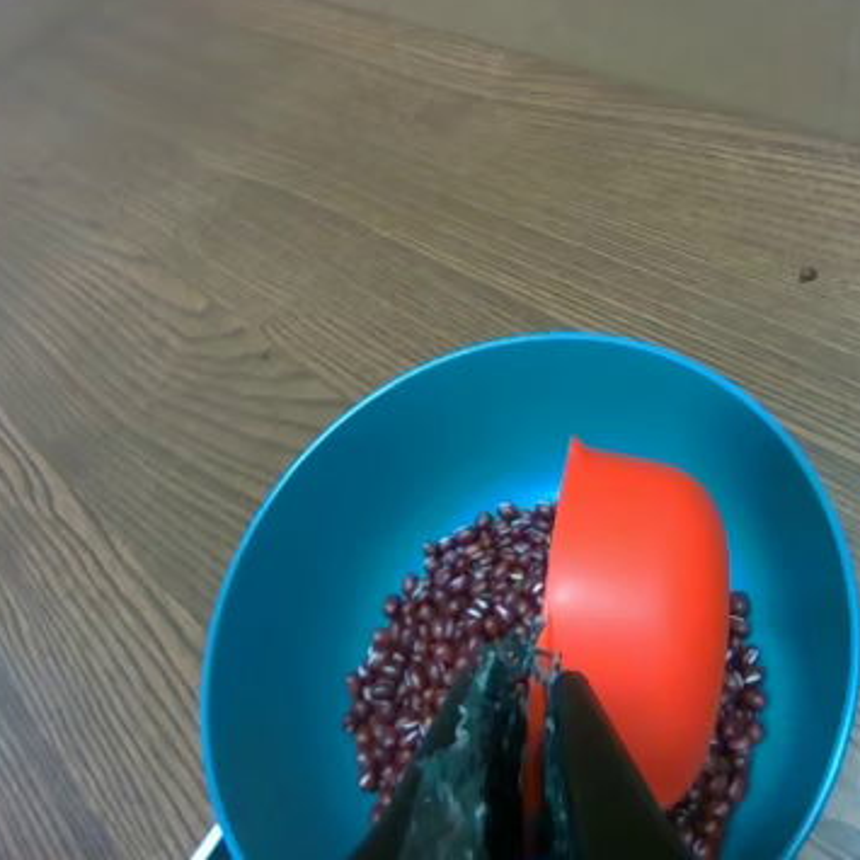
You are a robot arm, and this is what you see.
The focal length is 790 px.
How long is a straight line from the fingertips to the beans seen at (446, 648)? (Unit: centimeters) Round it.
16 cm
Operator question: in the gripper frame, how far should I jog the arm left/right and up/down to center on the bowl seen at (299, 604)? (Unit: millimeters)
left: 75 mm; down: 78 mm
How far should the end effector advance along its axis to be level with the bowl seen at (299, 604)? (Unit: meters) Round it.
0.12 m
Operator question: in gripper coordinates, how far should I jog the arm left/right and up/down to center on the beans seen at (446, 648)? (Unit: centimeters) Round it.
left: 3 cm; down: 9 cm
